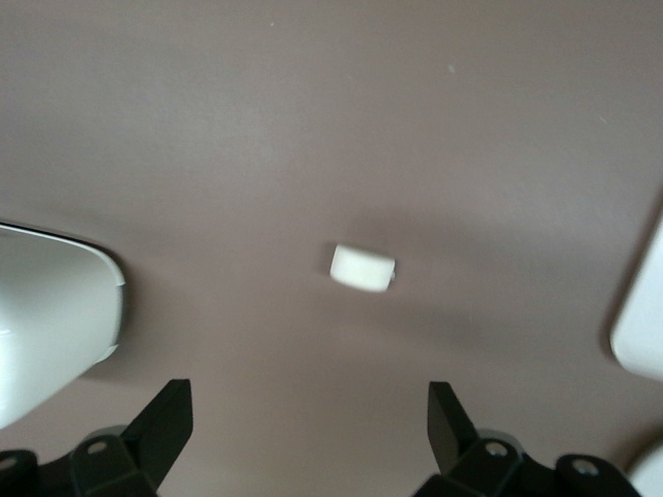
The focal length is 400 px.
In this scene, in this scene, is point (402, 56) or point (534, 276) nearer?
point (402, 56)

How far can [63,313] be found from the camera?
335mm

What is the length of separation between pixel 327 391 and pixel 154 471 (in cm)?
35.2

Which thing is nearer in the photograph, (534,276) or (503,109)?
(503,109)

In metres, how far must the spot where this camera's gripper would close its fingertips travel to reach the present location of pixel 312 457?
0.359

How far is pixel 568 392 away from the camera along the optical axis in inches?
18.10

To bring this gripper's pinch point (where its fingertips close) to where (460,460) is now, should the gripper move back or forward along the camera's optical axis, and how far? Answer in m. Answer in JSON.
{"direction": "back", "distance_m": 0.061}

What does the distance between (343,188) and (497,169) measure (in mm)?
161

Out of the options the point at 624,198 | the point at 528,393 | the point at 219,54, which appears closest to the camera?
the point at 219,54

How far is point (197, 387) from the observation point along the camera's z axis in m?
0.458

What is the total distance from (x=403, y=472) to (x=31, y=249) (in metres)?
0.466

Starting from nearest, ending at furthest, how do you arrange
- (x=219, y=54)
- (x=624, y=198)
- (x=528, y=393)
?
(x=219, y=54)
(x=624, y=198)
(x=528, y=393)

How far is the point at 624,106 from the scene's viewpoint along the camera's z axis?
0.403m

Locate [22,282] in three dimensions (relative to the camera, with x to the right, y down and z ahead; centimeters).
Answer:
(-24.7, 2.3, 31.5)

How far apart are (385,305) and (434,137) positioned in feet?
0.607

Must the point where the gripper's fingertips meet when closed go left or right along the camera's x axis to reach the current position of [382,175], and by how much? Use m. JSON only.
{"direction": "right", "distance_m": 0.060}

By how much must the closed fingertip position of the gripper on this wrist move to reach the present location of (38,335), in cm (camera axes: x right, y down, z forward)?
(-21.8, 0.2, 14.2)

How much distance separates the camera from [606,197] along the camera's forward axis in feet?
1.376

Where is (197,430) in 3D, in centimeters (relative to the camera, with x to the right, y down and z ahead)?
(-16.1, 20.8, 46.8)

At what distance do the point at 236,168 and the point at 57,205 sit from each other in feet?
0.640

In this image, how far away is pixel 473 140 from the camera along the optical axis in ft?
1.342

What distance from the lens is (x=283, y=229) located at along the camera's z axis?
425 millimetres

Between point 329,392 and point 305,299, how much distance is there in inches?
4.50

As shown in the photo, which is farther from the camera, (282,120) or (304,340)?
(304,340)

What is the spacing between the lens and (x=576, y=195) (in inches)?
16.50

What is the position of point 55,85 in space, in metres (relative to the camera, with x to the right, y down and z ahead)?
(-0.279, -0.168, 0.398)

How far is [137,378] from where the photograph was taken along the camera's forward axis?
0.456m
